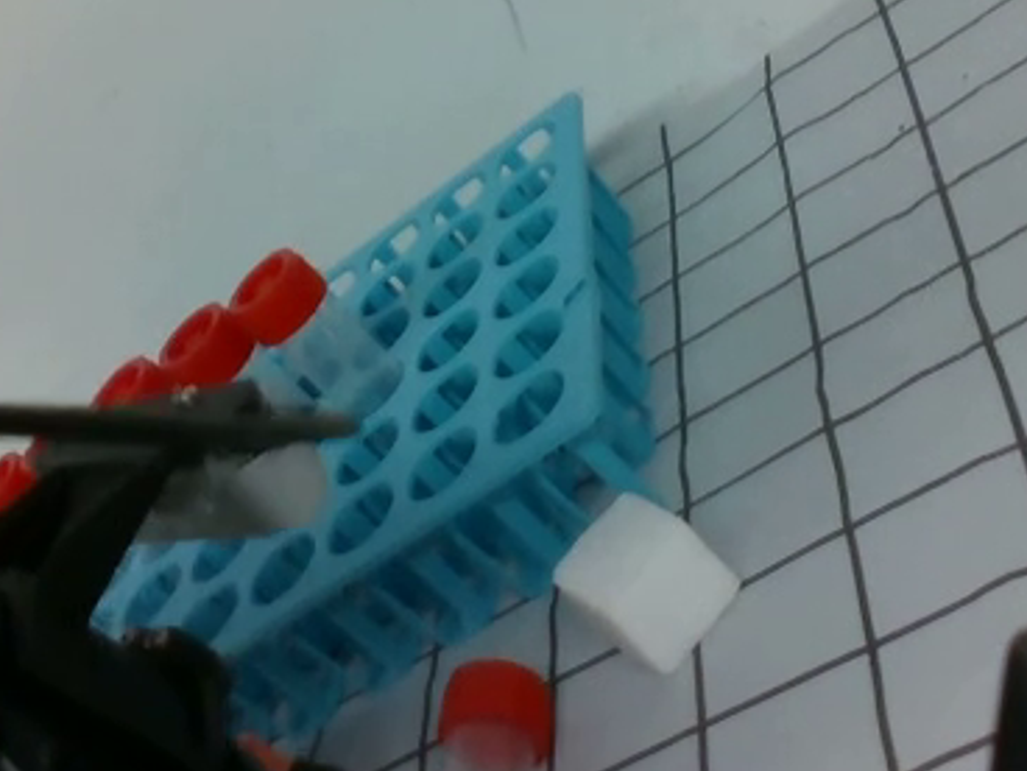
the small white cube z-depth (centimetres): 40
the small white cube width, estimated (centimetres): 4
